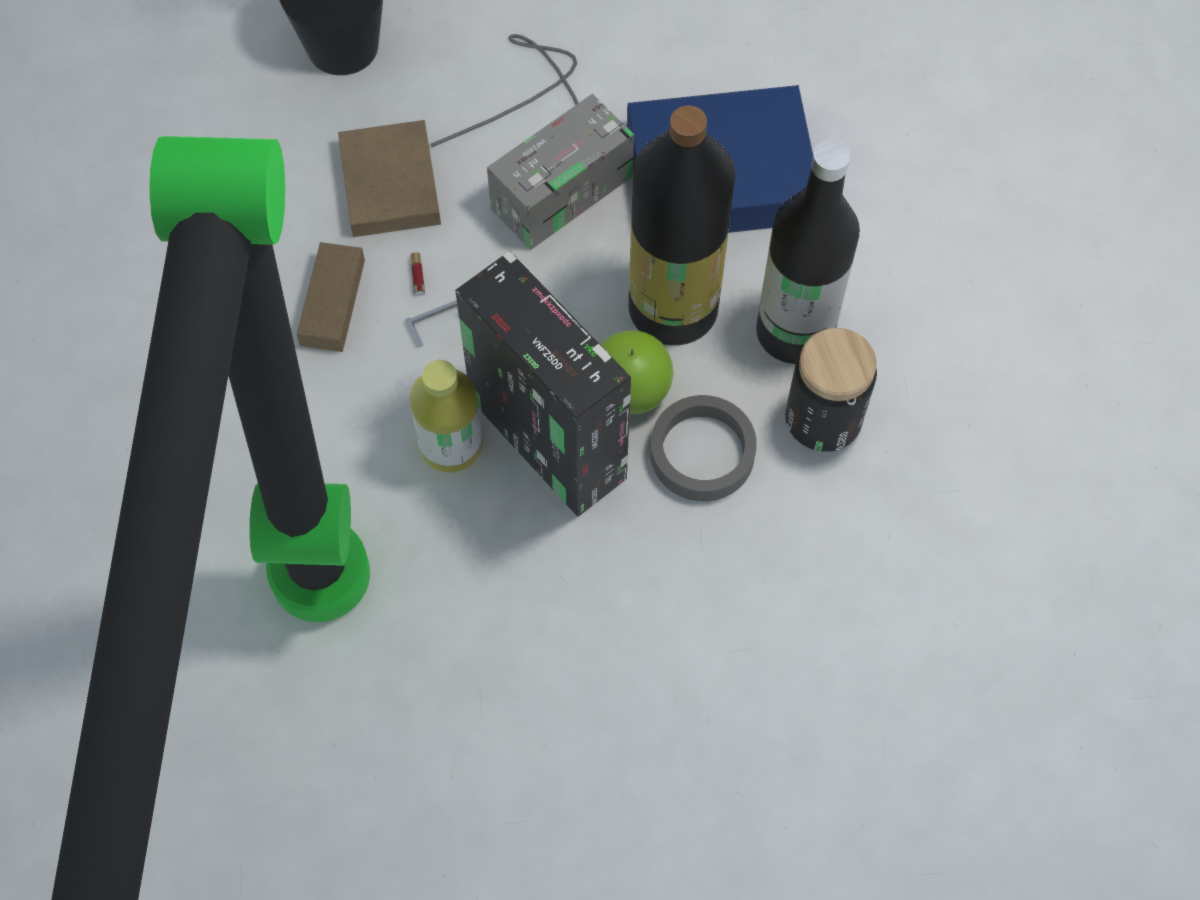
Estimate the distance between the camera and the box at (389, 178). (Unit: meters) Answer: 1.84 meters
Give me the range from the camera to the bottle at (808, 258). (Unit: meters) Answer: 1.61 meters
Point (962, 841) closer than 4 meters to the lens? Answer: yes
Let me know the depth of point (1159, 579). (Unit: meters) Answer: 1.69 meters
Given 1.2 meters, is point (817, 201) nearer the camera than that? Answer: no
depth of point (921, 555)
(Unit: meters) Answer: 1.70 meters
